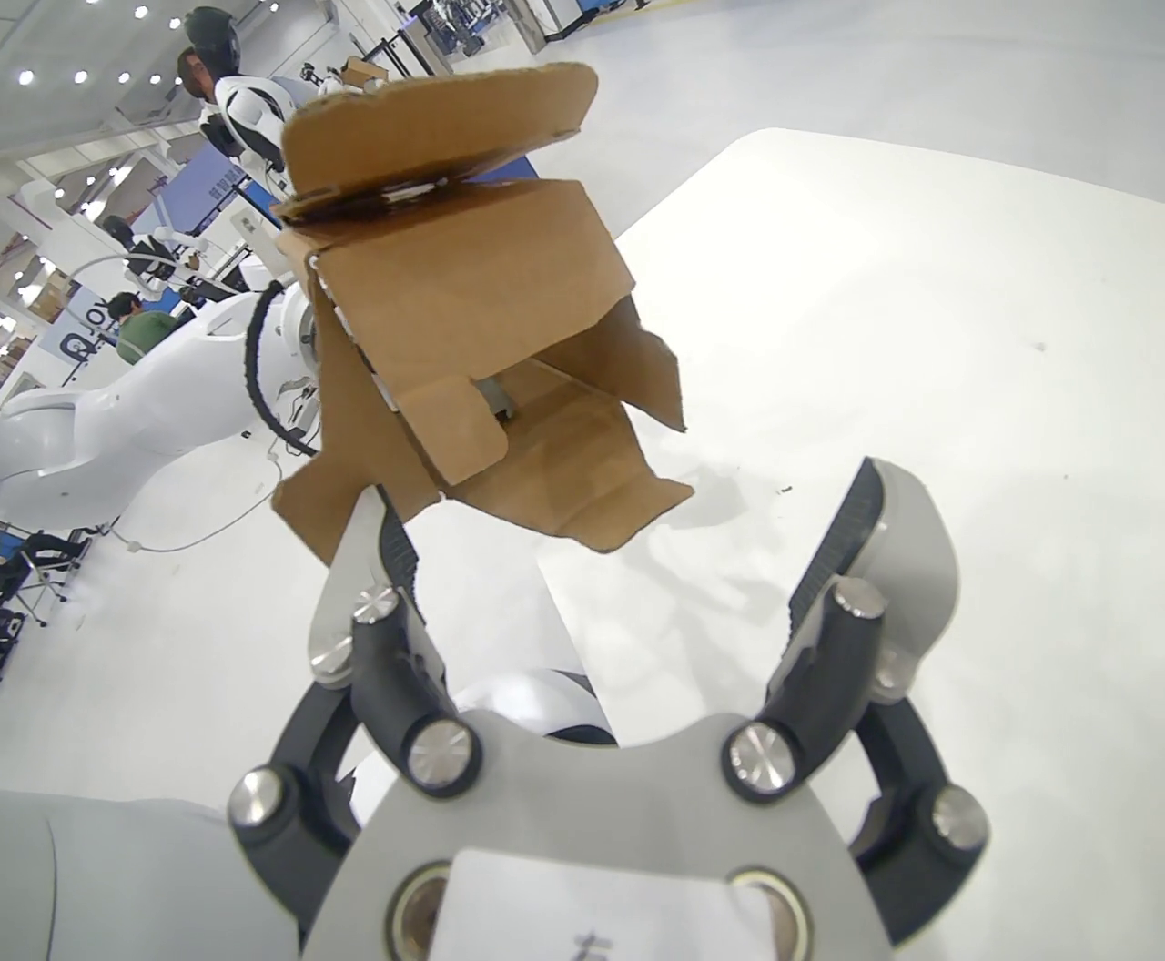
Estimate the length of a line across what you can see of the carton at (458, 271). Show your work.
Actual size ≈ 12.4 cm
Edges: (438, 77), (483, 510)
Size in pixels = √((483 − 438)² + (510 − 77)²) = 435 px
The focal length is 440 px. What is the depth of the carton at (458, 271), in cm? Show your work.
Distance = focal length × actual size / size in pixels = 440 × 12.4 / 435 = 12.5 cm
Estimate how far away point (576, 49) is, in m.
4.40
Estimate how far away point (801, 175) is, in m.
0.53
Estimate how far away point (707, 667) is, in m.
0.30
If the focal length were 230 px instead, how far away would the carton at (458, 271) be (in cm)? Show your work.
Distance = focal length × actual size / size in pixels = 230 × 12.4 / 435 = 6.6 cm
